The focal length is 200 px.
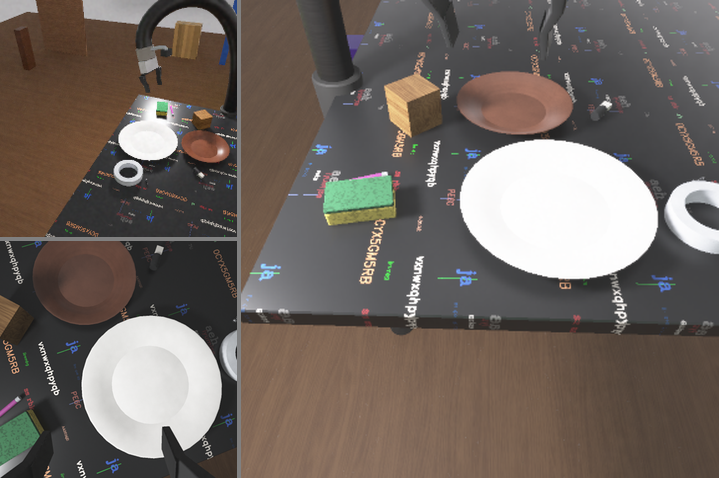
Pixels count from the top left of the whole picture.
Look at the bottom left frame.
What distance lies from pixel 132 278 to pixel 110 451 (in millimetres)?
334

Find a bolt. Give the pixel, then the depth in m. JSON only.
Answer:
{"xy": [235, 320], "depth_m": 0.399}

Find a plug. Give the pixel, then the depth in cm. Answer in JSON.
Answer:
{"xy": [156, 258], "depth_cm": 39.7}

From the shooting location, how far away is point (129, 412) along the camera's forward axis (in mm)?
372

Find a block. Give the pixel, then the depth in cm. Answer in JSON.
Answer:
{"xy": [13, 321], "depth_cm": 33.2}

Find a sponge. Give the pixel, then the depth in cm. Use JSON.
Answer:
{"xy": [18, 435], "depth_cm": 33.6}

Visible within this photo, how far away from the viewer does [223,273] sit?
1.373 feet

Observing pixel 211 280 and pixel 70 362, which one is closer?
pixel 70 362

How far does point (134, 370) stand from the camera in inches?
15.03

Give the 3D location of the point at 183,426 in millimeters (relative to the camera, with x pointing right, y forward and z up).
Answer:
(121, 366, -124)

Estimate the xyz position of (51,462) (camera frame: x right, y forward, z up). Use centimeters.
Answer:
(-12.2, 35.9, -18.8)

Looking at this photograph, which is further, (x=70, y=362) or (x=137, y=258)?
(x=137, y=258)

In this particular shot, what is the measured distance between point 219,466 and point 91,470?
125.2 cm

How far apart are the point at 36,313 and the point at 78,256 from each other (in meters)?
0.145

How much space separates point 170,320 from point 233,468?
1352mm

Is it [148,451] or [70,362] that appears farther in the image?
[70,362]

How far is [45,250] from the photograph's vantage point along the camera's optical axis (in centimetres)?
38.5

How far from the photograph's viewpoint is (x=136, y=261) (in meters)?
0.413

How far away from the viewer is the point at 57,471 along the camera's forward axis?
358mm

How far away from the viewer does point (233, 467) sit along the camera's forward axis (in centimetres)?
127.8

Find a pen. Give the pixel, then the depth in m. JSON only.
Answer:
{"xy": [10, 405], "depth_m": 0.360}

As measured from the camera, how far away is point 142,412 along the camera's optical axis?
373 mm

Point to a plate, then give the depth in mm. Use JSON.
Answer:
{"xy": [151, 385], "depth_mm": 380}
